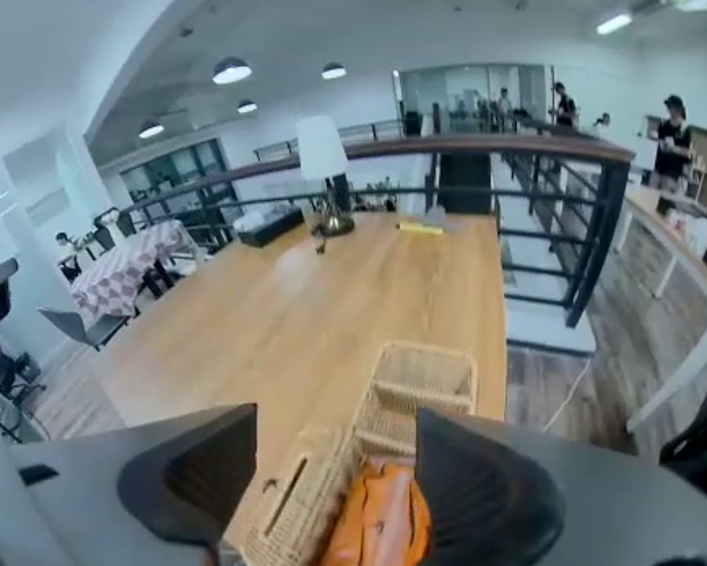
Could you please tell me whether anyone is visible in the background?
Yes, there are people visible in the background.

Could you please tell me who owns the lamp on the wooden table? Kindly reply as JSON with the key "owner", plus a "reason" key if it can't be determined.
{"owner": null, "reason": "The photo does not show who owns the lamp."}

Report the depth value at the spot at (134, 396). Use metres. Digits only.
0.403

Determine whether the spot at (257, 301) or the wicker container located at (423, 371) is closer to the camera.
wicker container located at (423, 371)

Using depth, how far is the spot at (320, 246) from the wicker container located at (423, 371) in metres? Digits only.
0.555

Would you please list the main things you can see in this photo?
In view are a wooden table, a lamp, wicker containers, an orange item, a dark box, a dark railing, a table with a patterned cloth, chairs, ceiling lights and some people.

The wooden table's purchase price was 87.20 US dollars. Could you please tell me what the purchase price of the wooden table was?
The wooden table's purchase price was 87.20 US dollars.

